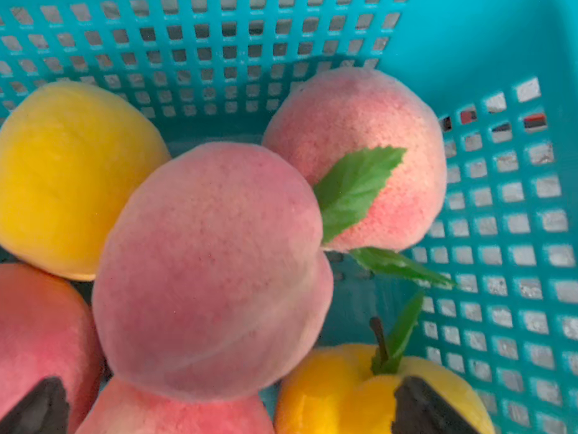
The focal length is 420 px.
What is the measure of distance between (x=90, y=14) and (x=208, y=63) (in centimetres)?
5.1

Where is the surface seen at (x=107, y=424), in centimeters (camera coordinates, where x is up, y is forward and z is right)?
(-6.3, 13.8, -6.0)

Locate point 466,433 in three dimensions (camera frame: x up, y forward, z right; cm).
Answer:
(-3.6, 8.6, 3.1)

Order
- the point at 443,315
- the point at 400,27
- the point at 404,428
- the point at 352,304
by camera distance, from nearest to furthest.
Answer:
the point at 404,428 < the point at 400,27 < the point at 443,315 < the point at 352,304

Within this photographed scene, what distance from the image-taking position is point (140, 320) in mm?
109

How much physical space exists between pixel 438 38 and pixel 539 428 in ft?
0.448

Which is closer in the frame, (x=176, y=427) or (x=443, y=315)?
(x=176, y=427)

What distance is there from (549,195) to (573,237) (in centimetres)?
1.6

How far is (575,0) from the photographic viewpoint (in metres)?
0.135

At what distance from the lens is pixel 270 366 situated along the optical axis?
0.120 m

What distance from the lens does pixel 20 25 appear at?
13.3cm

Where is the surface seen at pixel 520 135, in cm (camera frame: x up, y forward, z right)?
(2.8, 15.7, 8.0)

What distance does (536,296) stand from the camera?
168 millimetres

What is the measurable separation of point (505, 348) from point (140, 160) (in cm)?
15.7

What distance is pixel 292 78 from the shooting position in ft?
0.616

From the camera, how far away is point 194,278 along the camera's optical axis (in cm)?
10.7

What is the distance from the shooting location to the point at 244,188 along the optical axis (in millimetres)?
116

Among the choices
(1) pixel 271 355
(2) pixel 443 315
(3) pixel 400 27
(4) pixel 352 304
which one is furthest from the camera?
(4) pixel 352 304

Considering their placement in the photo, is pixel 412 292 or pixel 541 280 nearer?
pixel 541 280

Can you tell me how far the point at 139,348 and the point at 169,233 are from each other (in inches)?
1.15

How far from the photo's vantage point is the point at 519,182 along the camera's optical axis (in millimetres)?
162

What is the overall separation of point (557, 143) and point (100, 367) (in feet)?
0.593

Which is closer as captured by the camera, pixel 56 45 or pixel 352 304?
pixel 56 45
